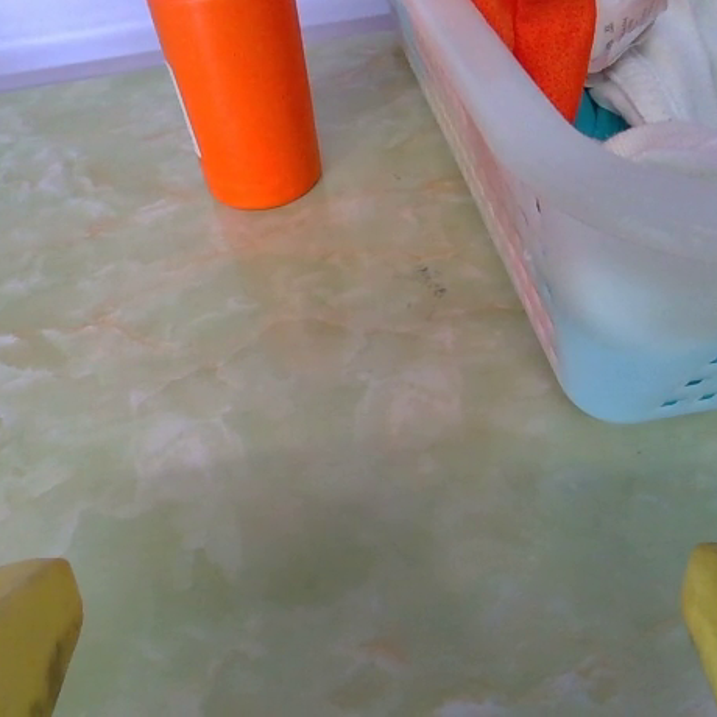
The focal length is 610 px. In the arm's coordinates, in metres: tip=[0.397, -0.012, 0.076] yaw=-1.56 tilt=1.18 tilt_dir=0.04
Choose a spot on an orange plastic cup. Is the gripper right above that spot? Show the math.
Orange plastic cup: at (236, 86)
Going straight down, the gripper lands at: (401, 690)
Error right in the image ≈ -0.049 m
Error up in the image ≈ 0.184 m
Image right, in the arm's axes = (cos(yaw), sin(yaw)) = (cos(-1.56), sin(-1.56)) = (0.011, -1.000)
Image up, in the arm's axes = (-sin(yaw), cos(yaw)) = (1.000, 0.011)
Move = error right × image right + error up × image up = -0.049 × (0.011, -1.000) + 0.184 × (1.000, 0.011) = (0.183, 0.051) m
New position = tip + move = (0.397, -0.012) + (0.183, 0.051) = (0.580, 0.039) m
Length of the move = √(0.183² + 0.051²) = 0.190 m
Lined up (within 0.02 m)? 0.190 ≥ 0.02, so no
